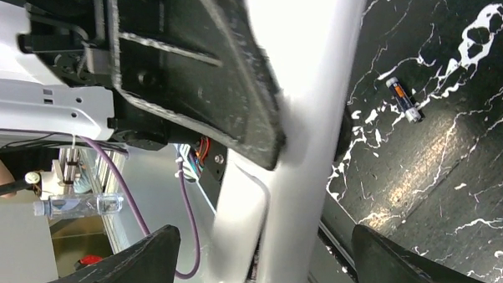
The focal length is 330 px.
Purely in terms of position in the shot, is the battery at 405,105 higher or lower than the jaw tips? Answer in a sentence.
The battery at 405,105 is higher in the shot.

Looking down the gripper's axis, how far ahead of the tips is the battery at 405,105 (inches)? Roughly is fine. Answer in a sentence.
Along the tool axis, the battery at 405,105 sits beyond the tool tip by 6in.

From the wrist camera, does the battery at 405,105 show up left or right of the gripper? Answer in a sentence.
Aligning the TCP with the battery at 405,105 requires a shift to the right.

